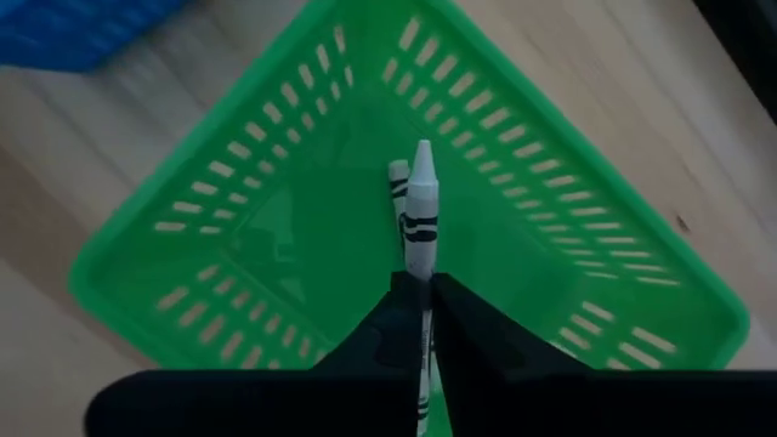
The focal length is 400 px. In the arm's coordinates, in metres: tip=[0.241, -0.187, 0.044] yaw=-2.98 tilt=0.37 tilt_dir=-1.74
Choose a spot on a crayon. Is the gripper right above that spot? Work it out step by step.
Crayon: at (420, 206)
Spot straight below the gripper: (404, 267)
Offset right in the image ≈ -0.005 m (measured parallel to the ground, though from here the point appears right of the landing spot)
Offset up in the image ≈ 0.022 m
Image right, in the arm's axes = (cos(yaw), sin(yaw)) = (cos(-2.98), sin(-2.98)) = (-0.987, -0.161)
Image up, in the arm's axes = (-sin(yaw), cos(yaw)) = (0.161, -0.987)
Move = offset right × image right + offset up × image up = -0.005 × (-0.987, -0.161) + 0.022 × (0.161, -0.987) = (0.008, -0.021) m
Goal = tip + move = (0.241, -0.187) + (0.008, -0.021) = (0.249, -0.208) m
Distance to move = √(0.008² + (-0.021)²) = 0.022 m
Lined up (within 0.02 m)? 0.022 ≥ 0.02, so no
